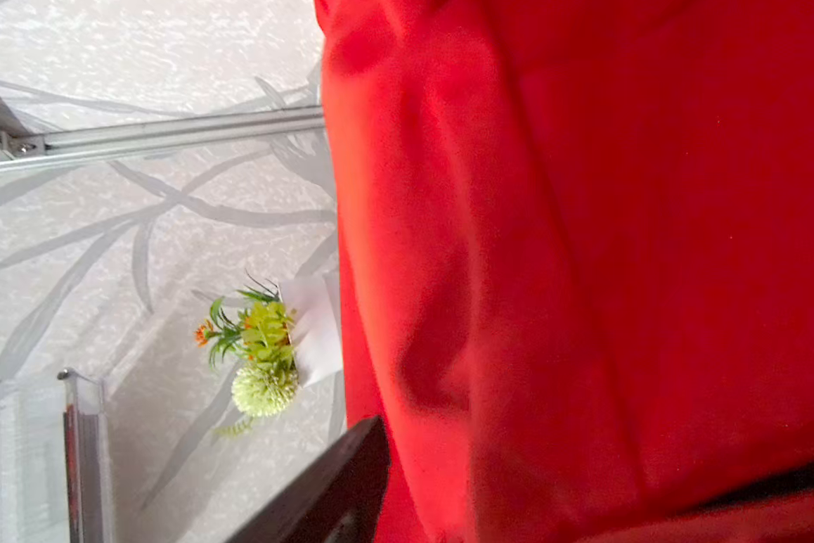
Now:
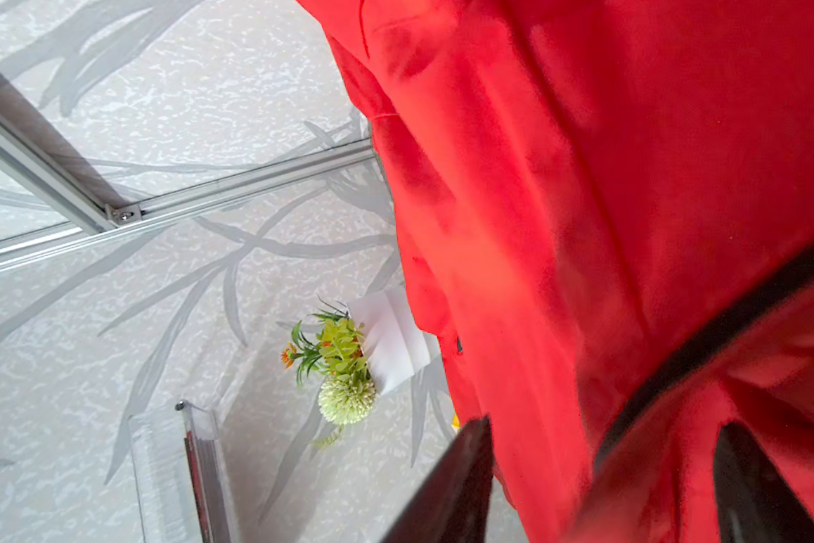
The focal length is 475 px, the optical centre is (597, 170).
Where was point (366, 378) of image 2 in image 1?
[290, 369]
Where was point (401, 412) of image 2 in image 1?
[319, 404]
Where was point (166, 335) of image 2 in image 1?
[56, 289]
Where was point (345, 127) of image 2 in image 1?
[300, 90]
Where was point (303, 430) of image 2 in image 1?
[206, 412]
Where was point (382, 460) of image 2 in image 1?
[291, 454]
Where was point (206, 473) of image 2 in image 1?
[84, 453]
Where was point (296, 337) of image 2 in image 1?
[214, 314]
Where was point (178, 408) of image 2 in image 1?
[61, 377]
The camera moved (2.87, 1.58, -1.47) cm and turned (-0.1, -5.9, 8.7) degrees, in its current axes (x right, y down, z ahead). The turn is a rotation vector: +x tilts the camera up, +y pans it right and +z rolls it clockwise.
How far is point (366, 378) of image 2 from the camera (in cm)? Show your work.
Match in image 1: (290, 369)
Lens distortion: small, but non-square pixels can throw off triangulation
Depth by eye ≈ 59.4 cm
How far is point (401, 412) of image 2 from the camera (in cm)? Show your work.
Match in image 1: (319, 404)
Lens distortion: small, but non-square pixels can throw off triangulation
Depth by eye ≈ 76.5 cm
